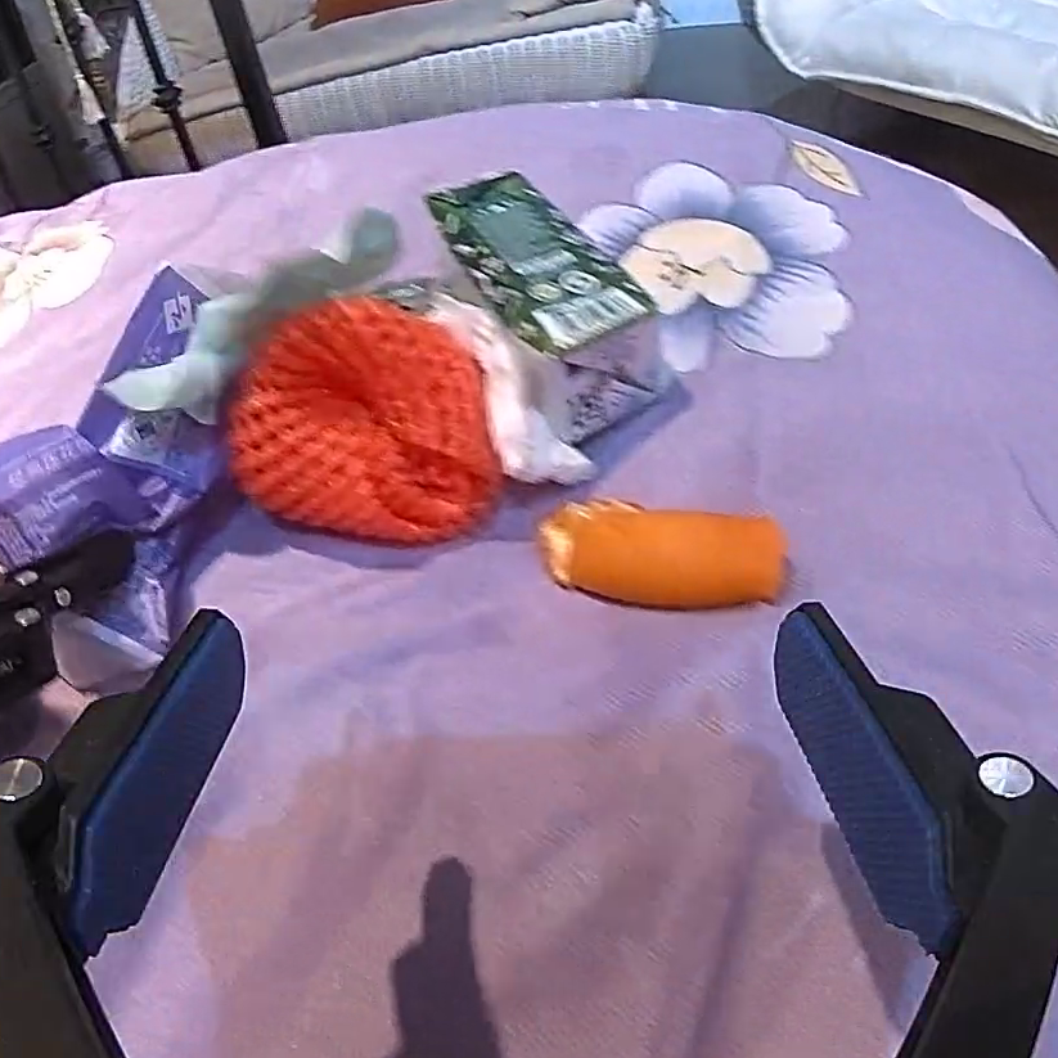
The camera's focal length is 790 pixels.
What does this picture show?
It shows an open gripper over a purple flowered tablecloth with a red-orange knitted item, an orange cylindrical object and several packages on it.
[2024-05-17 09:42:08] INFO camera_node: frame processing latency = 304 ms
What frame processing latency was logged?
304 ms
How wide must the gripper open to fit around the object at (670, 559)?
About 2.9cm.
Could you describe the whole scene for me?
A table covered with a purple flower-patterned cloth holds a red-orange knitted item, an orange cylindrical object, a green box and some purple packaging. The two dark jaws of a gripper reach in from the bottom corners and are open. Behind the table there is pale woven seating with cushions.
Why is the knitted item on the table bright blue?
The knitted item is actually bright red-orange, not blue.
